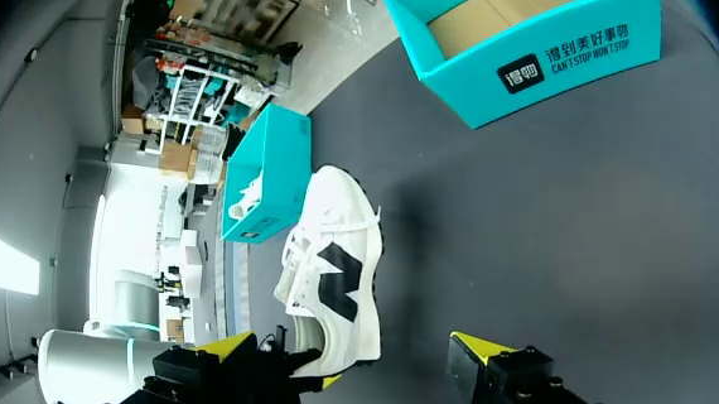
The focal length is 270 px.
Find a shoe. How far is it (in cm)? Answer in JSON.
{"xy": [332, 250], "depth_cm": 32.6}
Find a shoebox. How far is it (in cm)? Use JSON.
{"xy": [492, 43], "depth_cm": 18.7}
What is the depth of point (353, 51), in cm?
194.3
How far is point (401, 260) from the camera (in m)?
0.430
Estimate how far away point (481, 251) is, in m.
0.328
